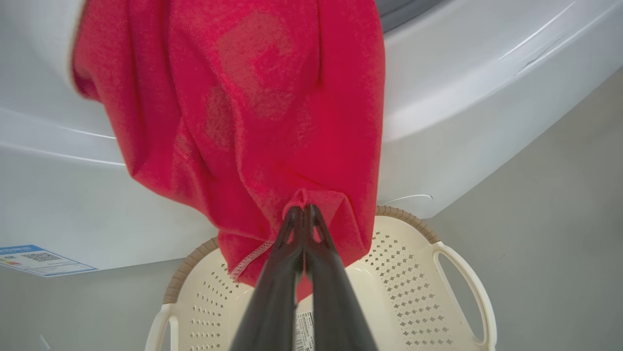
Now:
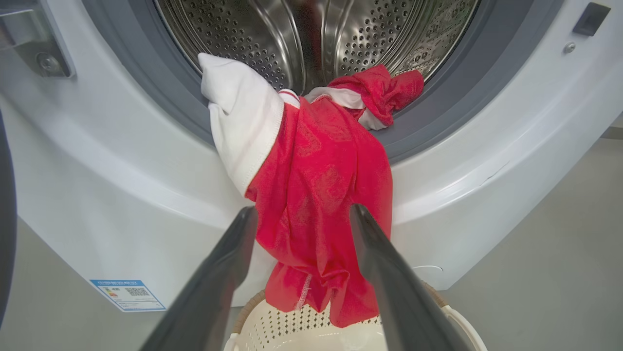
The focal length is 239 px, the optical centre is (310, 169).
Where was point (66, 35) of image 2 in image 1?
out of view
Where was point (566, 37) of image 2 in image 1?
out of view
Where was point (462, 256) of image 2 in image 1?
[457, 182]
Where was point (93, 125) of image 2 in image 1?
out of view
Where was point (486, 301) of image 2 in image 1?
[468, 224]
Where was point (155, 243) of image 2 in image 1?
[5, 203]
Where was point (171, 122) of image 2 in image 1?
out of view
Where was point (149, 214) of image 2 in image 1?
out of view
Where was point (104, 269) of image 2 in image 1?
out of view
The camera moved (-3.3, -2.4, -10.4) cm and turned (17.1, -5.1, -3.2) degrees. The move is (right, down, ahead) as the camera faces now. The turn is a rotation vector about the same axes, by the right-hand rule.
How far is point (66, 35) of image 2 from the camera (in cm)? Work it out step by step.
In image 1: out of view, so can't triangulate
Depth by eye ~ 14.2 cm
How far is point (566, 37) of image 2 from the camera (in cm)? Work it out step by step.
In image 1: out of view, so can't triangulate
Depth by eye ~ 16.4 cm
